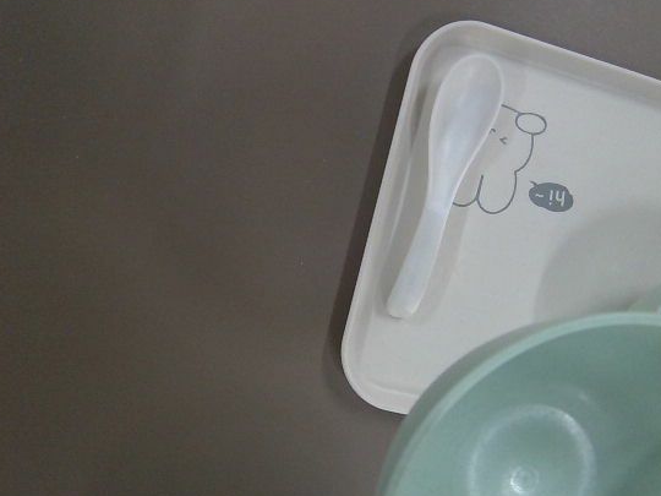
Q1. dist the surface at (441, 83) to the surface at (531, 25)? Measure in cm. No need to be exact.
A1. 7

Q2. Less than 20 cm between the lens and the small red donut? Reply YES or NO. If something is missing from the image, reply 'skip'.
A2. skip

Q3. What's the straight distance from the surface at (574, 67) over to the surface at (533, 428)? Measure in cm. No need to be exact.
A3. 23

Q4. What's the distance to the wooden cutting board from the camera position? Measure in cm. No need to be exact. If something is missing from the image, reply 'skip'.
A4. skip

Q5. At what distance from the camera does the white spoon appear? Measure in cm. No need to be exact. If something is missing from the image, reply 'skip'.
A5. 31

